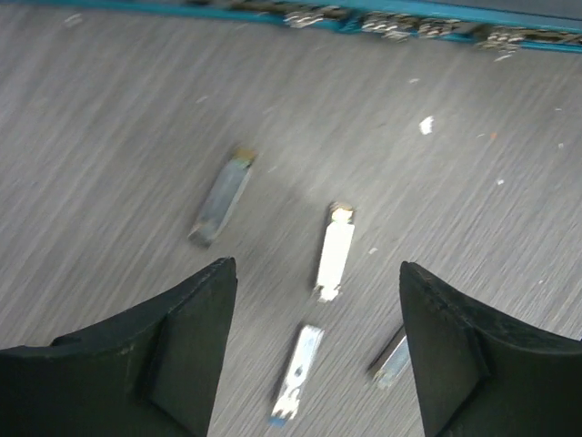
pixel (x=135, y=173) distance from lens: 21.6 cm
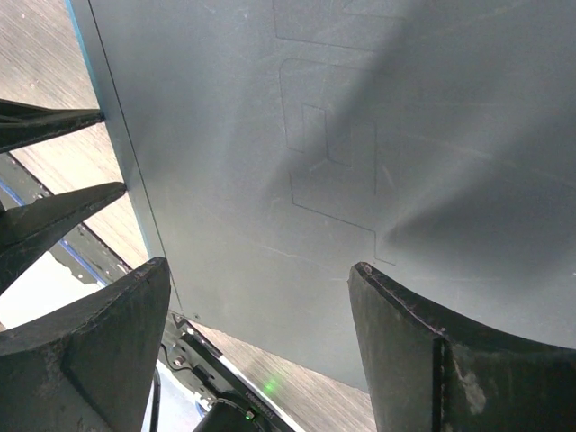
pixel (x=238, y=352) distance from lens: 34.9 cm
